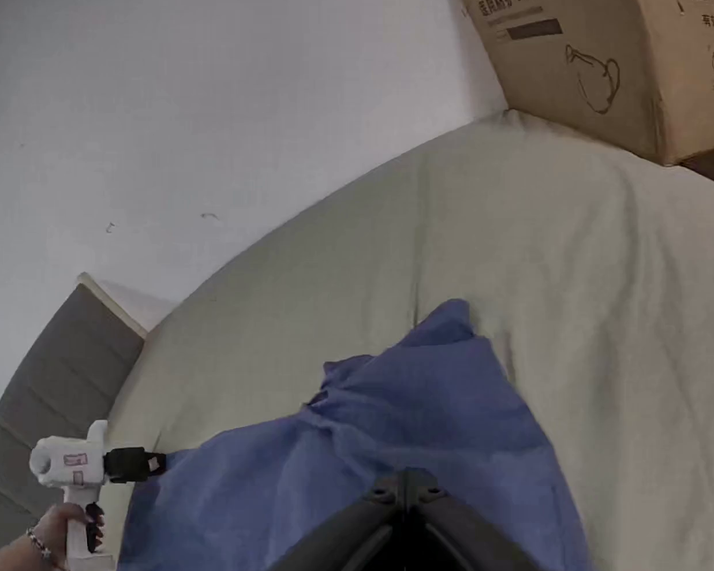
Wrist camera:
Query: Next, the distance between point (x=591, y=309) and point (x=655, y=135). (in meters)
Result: 0.334 m
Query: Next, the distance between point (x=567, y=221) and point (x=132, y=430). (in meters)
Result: 0.908 m
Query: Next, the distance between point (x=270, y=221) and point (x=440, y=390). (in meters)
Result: 0.891 m
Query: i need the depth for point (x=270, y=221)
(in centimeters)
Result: 101.1 cm
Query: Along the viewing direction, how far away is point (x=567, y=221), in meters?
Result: 0.324 m
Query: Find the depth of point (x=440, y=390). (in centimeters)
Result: 23.6 cm
